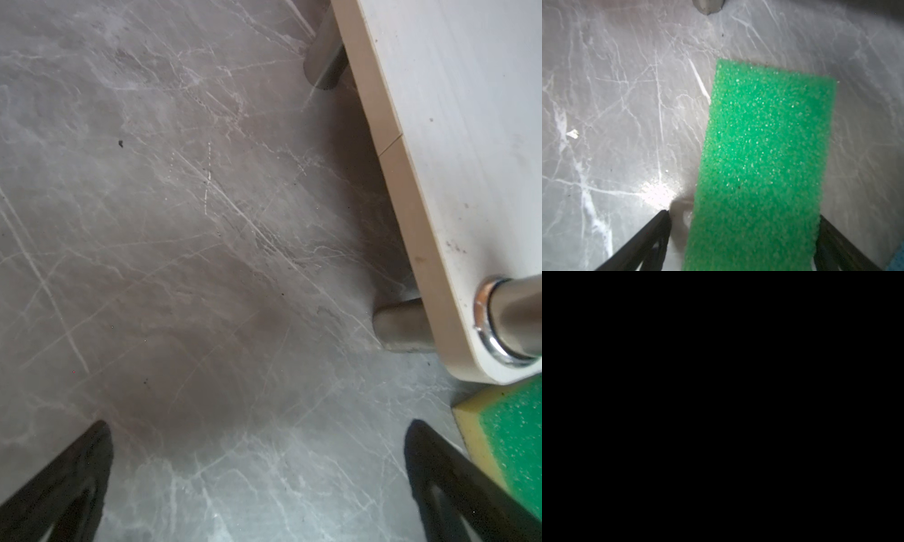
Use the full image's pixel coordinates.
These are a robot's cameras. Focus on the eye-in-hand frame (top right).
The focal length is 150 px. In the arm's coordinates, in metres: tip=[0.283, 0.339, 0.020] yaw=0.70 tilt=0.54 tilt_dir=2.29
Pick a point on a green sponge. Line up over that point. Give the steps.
Green sponge: at (763, 152)
Spot straight below the gripper: (739, 213)
Offset right in the image ≈ 0.013 m
Offset up in the image ≈ 0.039 m
Image right, in the arm's axes = (cos(yaw), sin(yaw)) = (cos(0.70), sin(0.70)) = (0.765, 0.644)
Image up, in the arm's axes = (-sin(yaw), cos(yaw)) = (-0.644, 0.765)
Move = offset right · image right + offset up · image up = 0.013 · (0.765, 0.644) + 0.039 · (-0.644, 0.765) = (-0.015, 0.038) m
New position = tip + move = (0.283, 0.339) + (-0.015, 0.038) = (0.268, 0.377) m
Length of the move = √((-0.015)² + 0.038²) = 0.041 m
Lined up before moving (within 0.02 m)? 0.041 ≥ 0.02, so no
